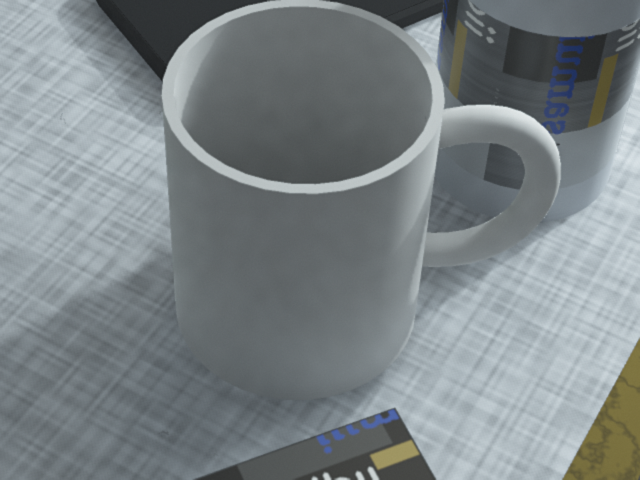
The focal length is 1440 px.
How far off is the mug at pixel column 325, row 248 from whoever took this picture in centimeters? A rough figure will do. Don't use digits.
Thirty-six centimetres
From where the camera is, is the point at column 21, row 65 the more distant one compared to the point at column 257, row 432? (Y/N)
Y
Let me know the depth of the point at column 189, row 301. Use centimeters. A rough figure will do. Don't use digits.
Forty centimetres
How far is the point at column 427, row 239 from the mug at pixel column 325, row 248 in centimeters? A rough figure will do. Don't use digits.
Six centimetres
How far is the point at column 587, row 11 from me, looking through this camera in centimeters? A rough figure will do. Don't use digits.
Thirty-nine centimetres
